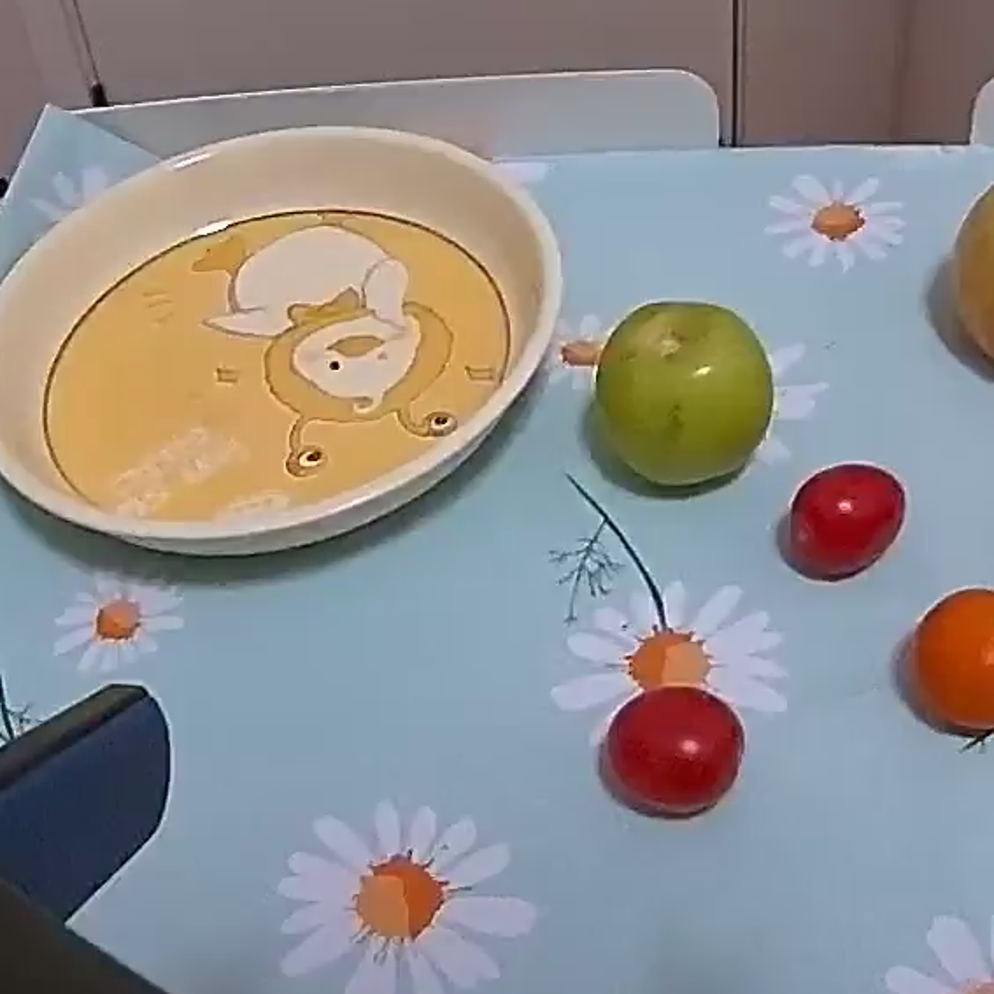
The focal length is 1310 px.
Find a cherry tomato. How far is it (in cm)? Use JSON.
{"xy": [852, 509], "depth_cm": 35.9}
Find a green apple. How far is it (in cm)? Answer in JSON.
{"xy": [688, 374], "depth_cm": 37.2}
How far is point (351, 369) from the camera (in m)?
0.437
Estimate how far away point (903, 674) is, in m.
0.347
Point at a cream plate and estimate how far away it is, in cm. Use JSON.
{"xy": [277, 333], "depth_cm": 45.1}
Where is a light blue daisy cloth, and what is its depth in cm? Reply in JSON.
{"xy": [395, 856], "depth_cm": 31.6}
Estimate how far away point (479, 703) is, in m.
0.348
